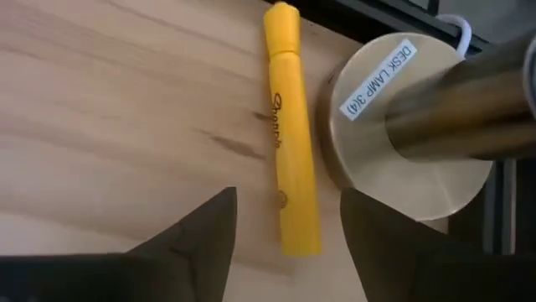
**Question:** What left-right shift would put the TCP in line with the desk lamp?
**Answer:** 5.5 centimetres right

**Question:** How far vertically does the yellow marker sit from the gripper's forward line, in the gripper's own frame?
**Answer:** 2.2 centimetres up

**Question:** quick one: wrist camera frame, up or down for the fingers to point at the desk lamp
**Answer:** up

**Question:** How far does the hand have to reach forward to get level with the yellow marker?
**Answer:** 2.9 centimetres

